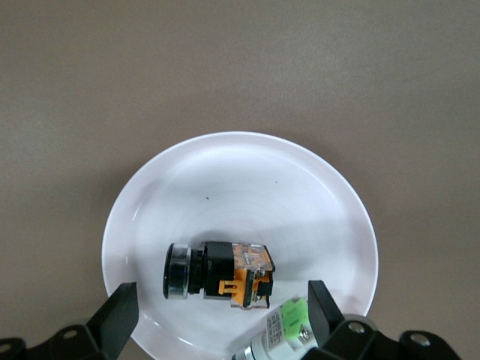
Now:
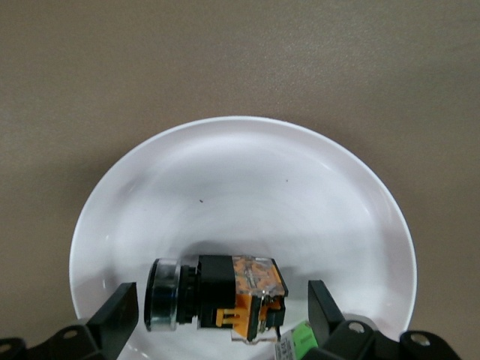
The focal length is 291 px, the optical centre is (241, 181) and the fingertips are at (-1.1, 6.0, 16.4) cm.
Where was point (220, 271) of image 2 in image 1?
[222, 252]
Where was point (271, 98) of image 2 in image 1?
[263, 117]
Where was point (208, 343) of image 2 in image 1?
[212, 309]
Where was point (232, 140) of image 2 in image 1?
[233, 150]
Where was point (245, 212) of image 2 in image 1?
[242, 207]
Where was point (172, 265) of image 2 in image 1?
[185, 247]
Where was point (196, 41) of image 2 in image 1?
[205, 72]
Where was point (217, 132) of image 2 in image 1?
[220, 143]
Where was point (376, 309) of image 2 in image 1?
[348, 287]
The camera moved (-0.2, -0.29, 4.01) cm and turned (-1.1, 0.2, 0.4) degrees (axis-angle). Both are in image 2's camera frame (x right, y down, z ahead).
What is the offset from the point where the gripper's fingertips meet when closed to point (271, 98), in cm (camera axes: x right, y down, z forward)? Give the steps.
Same point in image 1: (263, 117)
Lens distortion: small
Corrected for the turn = (263, 117) rotated by (1.1, -0.2, -0.4) degrees = (262, 111)
Shift in y = 111 - 98 = 13 px
Pixels from centre = 111 - 181 = -70 px
Depth = (focal length * move down - pixels from centre * move ahead) / shift = (291 * (-0.29) - (-70) * 4.01) / 13 = (-84.39 - (-280.7)) / 13 = 196.31 / 13 = 15.1 cm
Right of the camera = (x - centre x) * depth / focal length = (271 - 241) * 15.1 / 291 = 1.6 cm
Down from the camera = (y - centre y) * depth / focal length = (98 - 181) * 15.1 / 291 = -4.3 cm
Offset = (right, down, depth) - fingertips = (1.6, -4.3, 15.1) - (-1.1, 6.0, 16.4) = (2.7, -10.3, -1.3) cm
If I closed now, would that point be between the fingertips? no
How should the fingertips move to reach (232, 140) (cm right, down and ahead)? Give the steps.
Same point in image 1: (233, 150)
Lens distortion: small
Corrected for the turn = (233, 150) rotated by (1.1, -0.2, -0.4) degrees = (232, 144)
Shift in y = 144 - 140 = 4 px, too small to triangulate
Estimated depth ≈ 14.8 cm
Right of the camera = (x - centre x) * depth / focal length = (232 - 241) * 14.8 / 291 = -0.5 cm
Down from the camera = (y - centre y) * depth / focal length = (140 - 181) * 14.8 / 291 = -2.1 cm
Offset = (right, down, depth) - fingertips = (-0.5, -2.1, 14.8) - (-1.1, 6.0, 16.4) = (0.6, -8.1, -1.6) cm
If I closed now, would that point be between the fingertips? no
